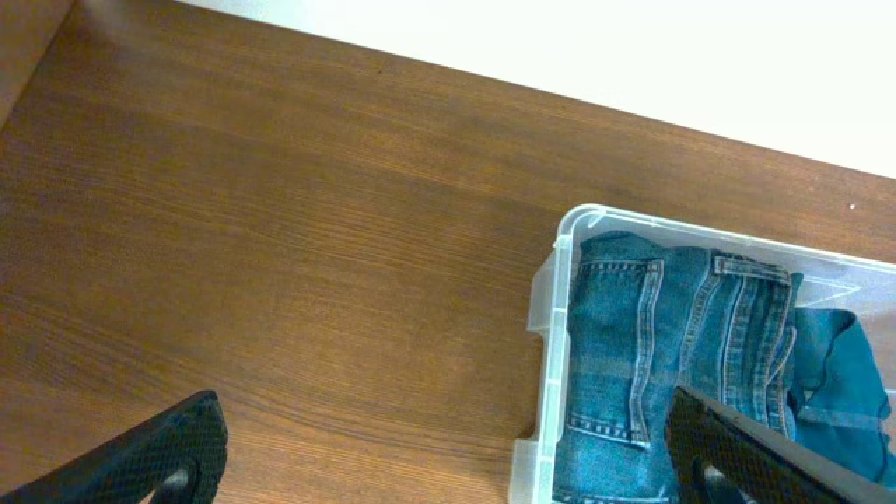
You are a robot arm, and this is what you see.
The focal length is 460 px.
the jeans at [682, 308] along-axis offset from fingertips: 233 millimetres
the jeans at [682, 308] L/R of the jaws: right
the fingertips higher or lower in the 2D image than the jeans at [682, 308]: lower
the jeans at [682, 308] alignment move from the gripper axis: right: 185 millimetres; down: 125 millimetres
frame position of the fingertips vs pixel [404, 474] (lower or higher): higher
